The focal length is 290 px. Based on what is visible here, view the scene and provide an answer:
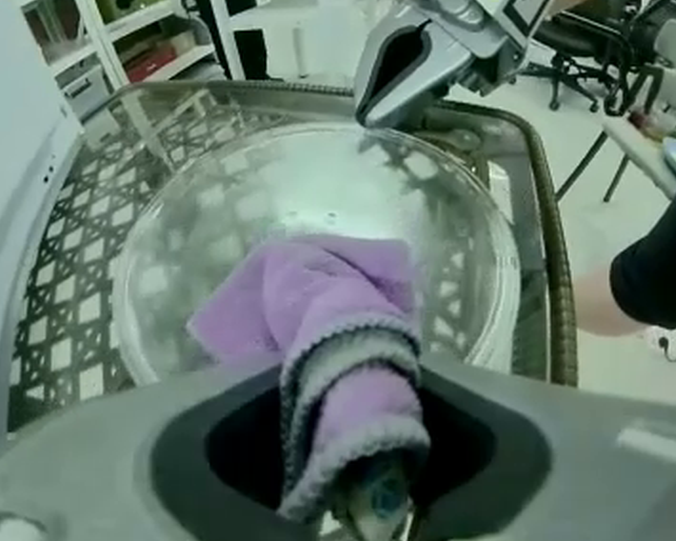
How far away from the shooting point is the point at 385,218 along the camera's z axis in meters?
0.21

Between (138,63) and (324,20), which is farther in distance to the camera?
(138,63)

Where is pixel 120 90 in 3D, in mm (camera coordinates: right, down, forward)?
(-381, -290, 362)

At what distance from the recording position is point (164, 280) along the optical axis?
0.18m

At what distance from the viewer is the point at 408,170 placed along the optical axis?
22.1 cm

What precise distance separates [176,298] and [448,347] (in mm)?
171

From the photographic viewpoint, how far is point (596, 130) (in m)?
1.26

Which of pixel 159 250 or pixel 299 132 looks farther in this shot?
pixel 299 132

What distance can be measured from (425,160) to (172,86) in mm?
405

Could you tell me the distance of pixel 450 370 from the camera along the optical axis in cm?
8.7

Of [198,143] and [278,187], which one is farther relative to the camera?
[198,143]

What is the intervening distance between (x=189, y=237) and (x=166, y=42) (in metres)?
2.51

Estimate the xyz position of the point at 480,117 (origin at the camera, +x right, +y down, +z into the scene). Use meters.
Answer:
(0.148, -0.152, 0.246)

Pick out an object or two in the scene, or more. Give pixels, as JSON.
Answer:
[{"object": "purple cloth", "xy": [309, 305]}, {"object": "glass plate", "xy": [473, 237]}]

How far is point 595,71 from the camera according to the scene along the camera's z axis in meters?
1.43

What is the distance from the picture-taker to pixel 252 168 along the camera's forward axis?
0.764ft

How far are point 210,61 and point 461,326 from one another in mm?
2740

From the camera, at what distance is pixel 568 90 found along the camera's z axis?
4.906 feet
